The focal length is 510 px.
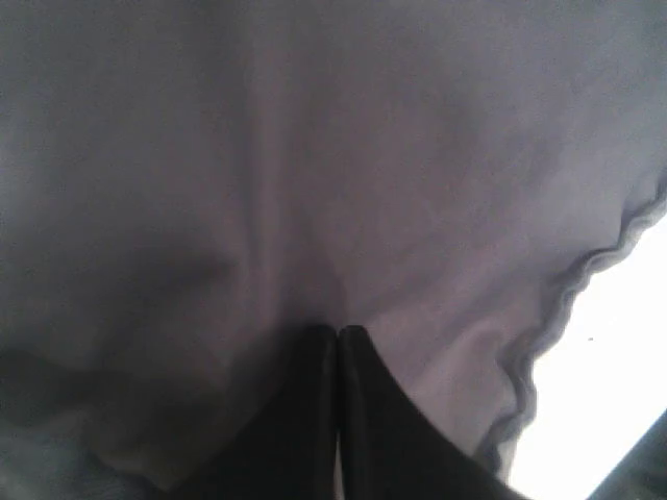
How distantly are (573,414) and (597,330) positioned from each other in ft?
0.14

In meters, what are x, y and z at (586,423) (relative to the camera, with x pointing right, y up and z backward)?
(0.127, -0.098, -0.259)

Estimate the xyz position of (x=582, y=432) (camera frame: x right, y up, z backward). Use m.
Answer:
(0.125, -0.103, -0.260)

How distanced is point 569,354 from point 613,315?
0.098ft

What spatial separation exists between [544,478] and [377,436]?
22.8 centimetres

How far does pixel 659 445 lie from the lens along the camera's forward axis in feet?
0.92

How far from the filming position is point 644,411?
10.72 inches

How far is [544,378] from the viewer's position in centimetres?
24.5

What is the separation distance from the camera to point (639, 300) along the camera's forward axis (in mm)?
256

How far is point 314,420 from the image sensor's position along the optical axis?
7.8 centimetres

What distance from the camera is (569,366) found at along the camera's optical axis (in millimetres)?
249

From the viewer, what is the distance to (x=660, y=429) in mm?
279

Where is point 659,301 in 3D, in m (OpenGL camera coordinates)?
(0.165, -0.038, -0.261)

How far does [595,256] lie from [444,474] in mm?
162

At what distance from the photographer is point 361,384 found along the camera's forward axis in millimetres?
89

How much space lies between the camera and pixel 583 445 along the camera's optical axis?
0.26 m
